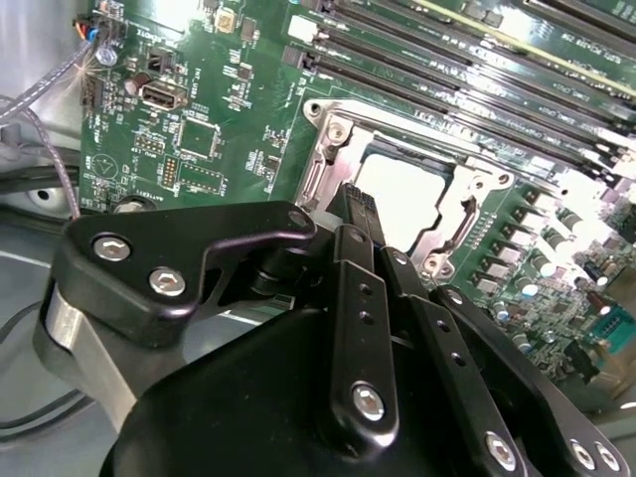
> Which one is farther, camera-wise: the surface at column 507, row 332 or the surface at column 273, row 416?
surface at column 507, row 332
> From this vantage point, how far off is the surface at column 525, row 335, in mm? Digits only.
234
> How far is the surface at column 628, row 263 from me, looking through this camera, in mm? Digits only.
207
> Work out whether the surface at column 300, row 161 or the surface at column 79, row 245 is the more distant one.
surface at column 300, row 161
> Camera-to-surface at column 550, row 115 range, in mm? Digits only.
167
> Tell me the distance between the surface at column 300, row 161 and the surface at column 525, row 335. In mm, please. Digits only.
171
